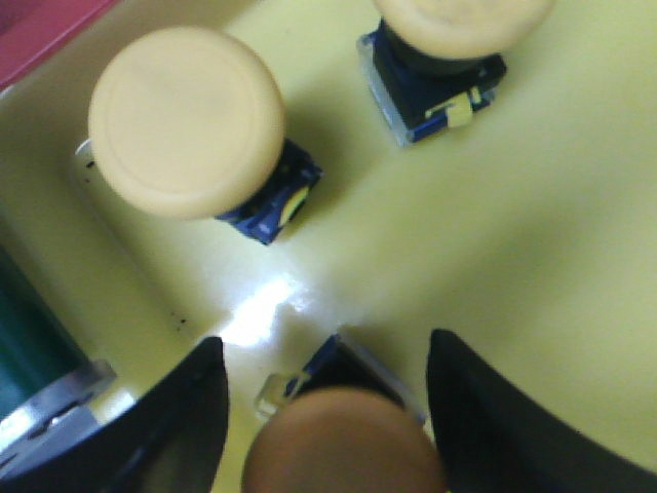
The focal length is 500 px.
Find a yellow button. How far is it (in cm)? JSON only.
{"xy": [188, 113], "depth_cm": 9.9}
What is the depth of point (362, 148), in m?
0.177
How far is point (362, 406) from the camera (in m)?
0.101
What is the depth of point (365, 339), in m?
0.173
